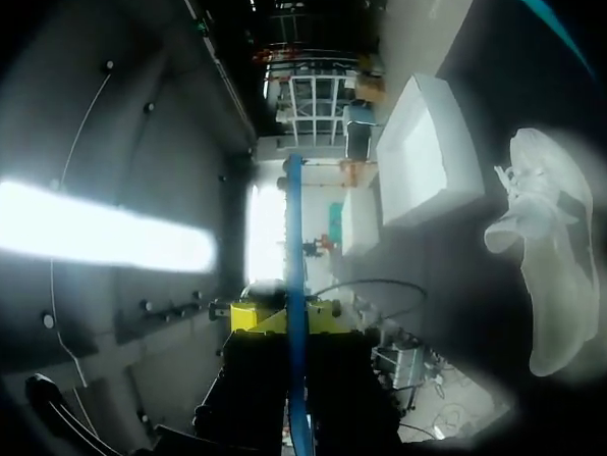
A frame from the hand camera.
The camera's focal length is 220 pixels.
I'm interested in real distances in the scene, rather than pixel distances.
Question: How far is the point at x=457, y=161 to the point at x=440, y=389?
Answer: 186 cm

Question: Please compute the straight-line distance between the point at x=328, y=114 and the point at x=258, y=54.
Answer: 187 cm

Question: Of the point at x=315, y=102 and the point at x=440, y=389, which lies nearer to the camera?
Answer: the point at x=440, y=389

